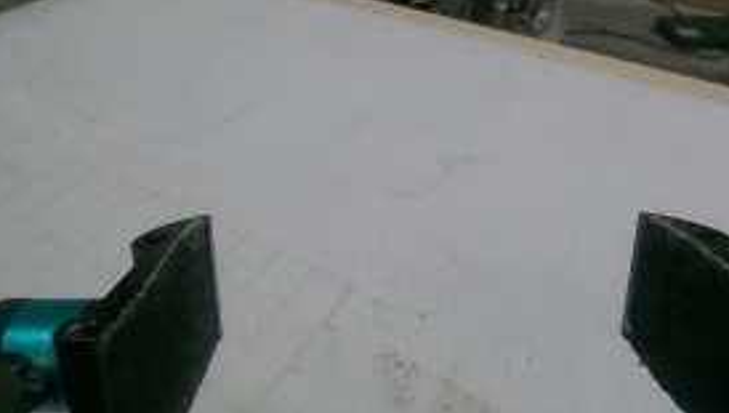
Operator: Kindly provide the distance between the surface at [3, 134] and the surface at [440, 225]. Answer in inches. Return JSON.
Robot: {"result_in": 9.9}
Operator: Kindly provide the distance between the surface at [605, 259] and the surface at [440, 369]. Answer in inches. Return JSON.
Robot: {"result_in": 4.0}
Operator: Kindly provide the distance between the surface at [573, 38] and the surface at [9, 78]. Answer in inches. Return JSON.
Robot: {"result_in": 77.6}
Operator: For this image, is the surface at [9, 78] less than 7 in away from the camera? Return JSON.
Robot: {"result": false}
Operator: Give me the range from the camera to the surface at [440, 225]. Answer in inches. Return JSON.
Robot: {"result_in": 11.0}
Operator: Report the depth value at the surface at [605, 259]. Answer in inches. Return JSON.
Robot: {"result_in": 10.4}
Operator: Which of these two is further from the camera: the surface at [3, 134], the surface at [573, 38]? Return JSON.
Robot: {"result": "surface at [573, 38]"}
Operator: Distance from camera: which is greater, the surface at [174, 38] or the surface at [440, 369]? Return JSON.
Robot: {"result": "surface at [174, 38]"}
